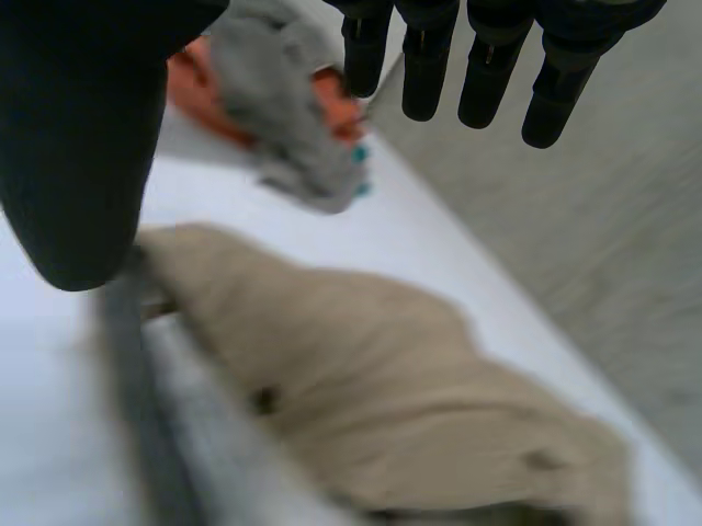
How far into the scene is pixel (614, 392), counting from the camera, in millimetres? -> Maybe 648 mm.
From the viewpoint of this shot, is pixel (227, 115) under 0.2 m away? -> No
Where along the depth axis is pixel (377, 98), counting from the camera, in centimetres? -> Depth: 95.5 cm.
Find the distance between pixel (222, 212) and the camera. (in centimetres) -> Roughly 44.1 cm.
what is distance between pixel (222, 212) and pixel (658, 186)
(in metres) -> I'd say 0.596 m.
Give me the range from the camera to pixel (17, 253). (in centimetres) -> Its depth is about 26.7 cm.
